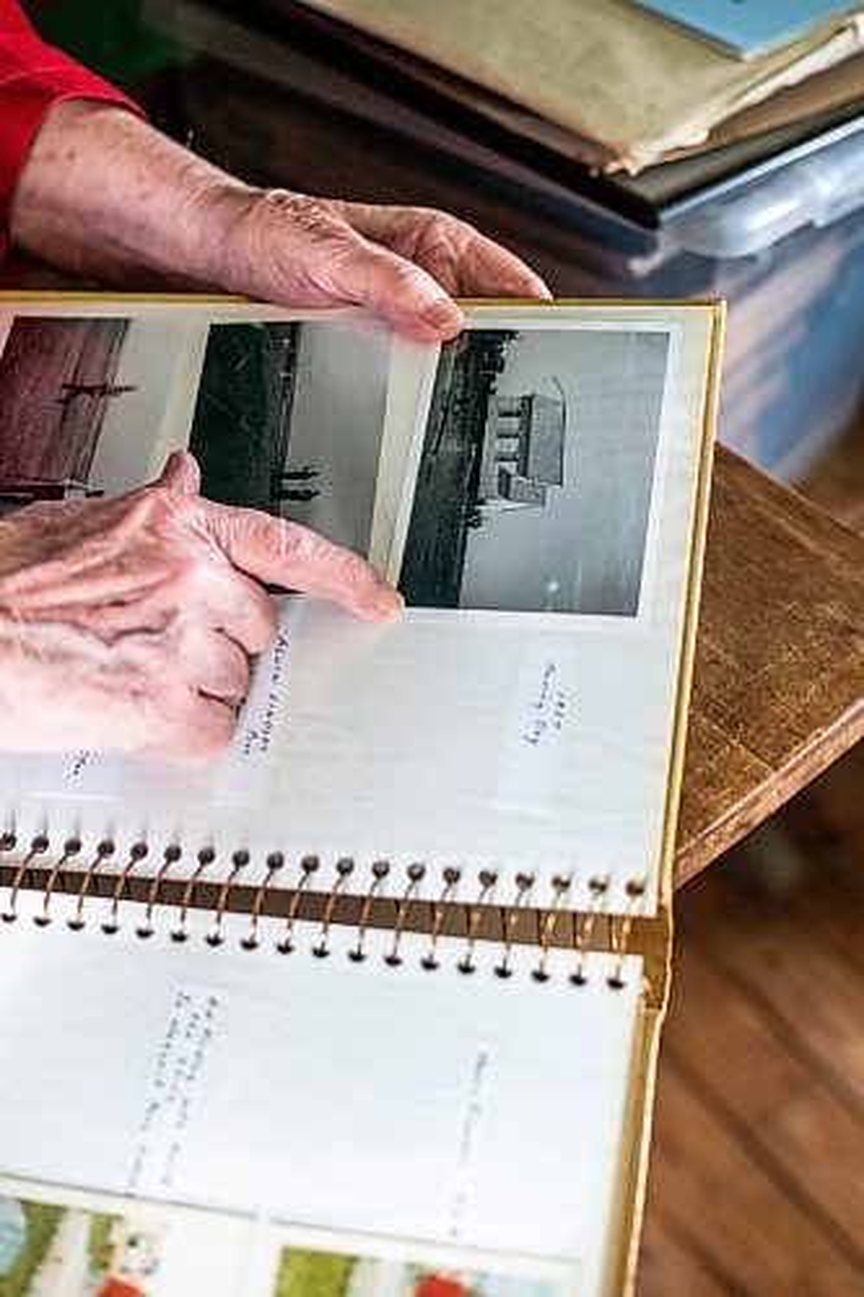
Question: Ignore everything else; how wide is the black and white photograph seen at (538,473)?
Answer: 3.3 in

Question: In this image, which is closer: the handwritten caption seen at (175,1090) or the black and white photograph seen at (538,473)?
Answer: It's the handwritten caption.

